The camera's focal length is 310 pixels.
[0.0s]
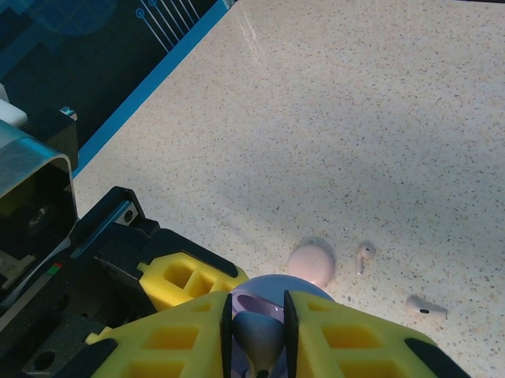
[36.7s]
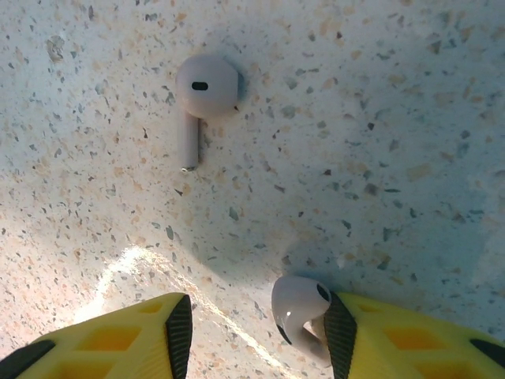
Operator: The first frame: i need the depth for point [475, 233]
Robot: 299 mm
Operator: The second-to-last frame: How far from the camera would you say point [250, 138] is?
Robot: 468 mm
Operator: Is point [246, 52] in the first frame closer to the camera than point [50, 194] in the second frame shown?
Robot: no
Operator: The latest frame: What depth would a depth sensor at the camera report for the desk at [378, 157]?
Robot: 76 mm
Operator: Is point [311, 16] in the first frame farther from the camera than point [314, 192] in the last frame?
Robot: yes
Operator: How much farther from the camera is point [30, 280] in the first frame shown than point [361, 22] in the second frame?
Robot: 45 mm
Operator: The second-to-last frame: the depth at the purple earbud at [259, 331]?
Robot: 87 mm
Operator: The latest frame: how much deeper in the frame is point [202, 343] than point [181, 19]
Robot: 33 mm
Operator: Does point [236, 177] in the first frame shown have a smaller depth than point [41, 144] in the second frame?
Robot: no
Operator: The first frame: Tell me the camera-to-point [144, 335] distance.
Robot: 64 mm
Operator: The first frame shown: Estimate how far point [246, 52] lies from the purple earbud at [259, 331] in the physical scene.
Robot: 568 mm
